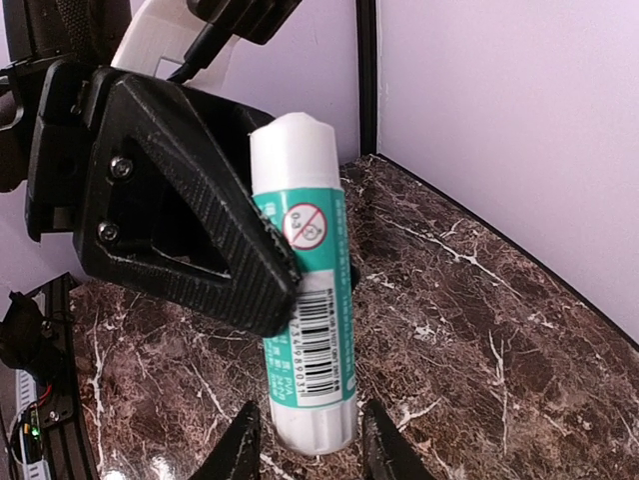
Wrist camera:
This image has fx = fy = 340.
I need the actual distance from the small round white cap @ (294, 150) to the glue stick @ (298, 192), not the on-screen one. Report lengths in inches. Leave out the unit. 0.4
Width of the small round white cap @ (294, 150) greater than 1.5 inches? no
Tell me how far into the scene the small round white cap @ (294, 150) sits, measured from the camera. Report lengths in inches. Leave out the unit. 2.9
